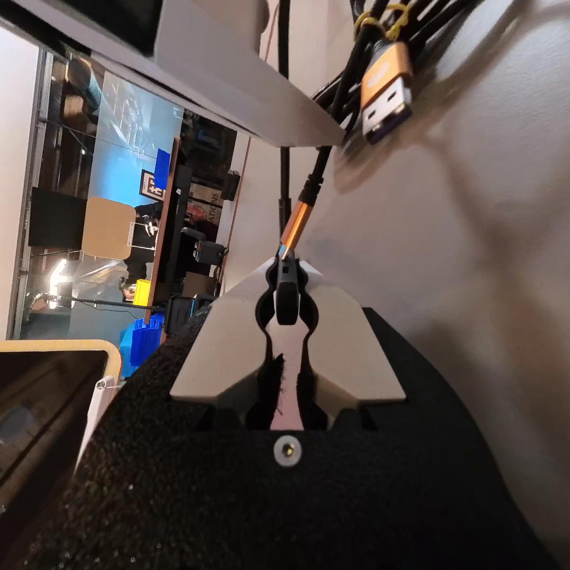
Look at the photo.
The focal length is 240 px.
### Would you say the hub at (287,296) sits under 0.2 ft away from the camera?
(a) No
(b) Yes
a

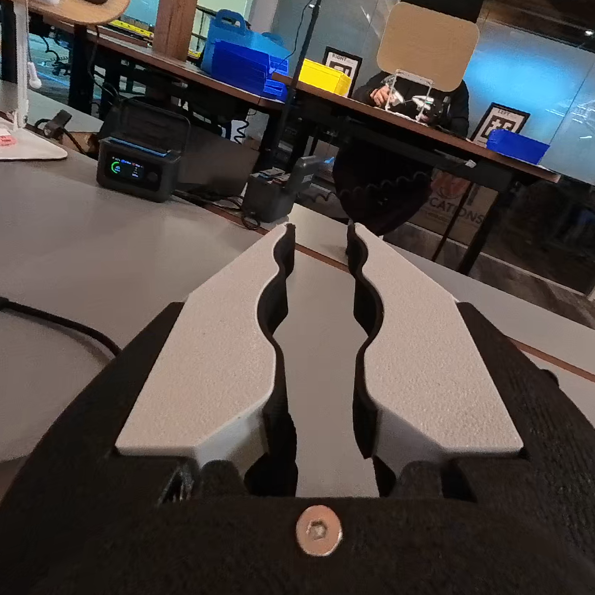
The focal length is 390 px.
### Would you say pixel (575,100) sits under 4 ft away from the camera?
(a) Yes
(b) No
b

